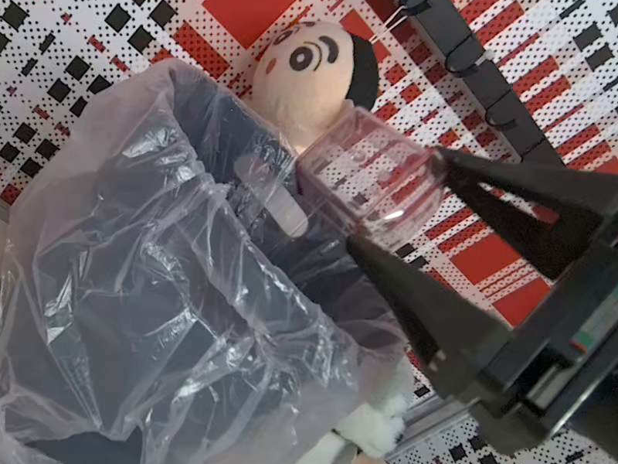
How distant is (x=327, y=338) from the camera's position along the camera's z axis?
0.26 m

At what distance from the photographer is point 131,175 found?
23.8 cm

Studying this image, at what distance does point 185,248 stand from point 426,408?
809mm

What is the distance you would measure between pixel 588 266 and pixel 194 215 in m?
0.15

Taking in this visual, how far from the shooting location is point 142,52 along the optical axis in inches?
20.40

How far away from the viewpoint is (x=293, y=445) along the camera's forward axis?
11.19 inches

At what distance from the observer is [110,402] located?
0.24m

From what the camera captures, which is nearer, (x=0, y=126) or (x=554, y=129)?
(x=0, y=126)

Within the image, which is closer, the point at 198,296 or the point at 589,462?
the point at 198,296

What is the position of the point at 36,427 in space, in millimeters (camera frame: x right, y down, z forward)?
(-150, 104, 266)

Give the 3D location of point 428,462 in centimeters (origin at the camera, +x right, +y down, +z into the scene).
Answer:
(17.6, 35.0, 96.3)

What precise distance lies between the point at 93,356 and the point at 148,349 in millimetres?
29

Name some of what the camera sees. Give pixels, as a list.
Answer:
- clear bag [123,312]

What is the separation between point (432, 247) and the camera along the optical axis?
0.79 meters

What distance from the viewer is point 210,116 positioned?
0.39 meters

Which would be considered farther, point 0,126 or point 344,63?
point 0,126

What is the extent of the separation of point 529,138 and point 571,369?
471mm

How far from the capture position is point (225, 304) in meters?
0.25
